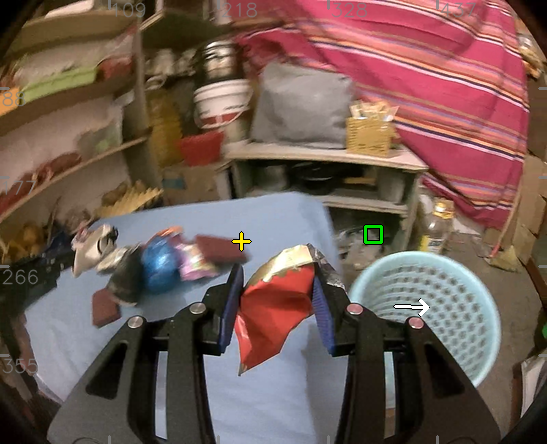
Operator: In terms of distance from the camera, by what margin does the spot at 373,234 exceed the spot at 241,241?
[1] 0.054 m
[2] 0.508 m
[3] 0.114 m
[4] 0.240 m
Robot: [2]
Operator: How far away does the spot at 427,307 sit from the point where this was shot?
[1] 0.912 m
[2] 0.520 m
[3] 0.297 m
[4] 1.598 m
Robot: [3]
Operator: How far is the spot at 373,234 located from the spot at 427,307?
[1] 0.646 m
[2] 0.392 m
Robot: [1]
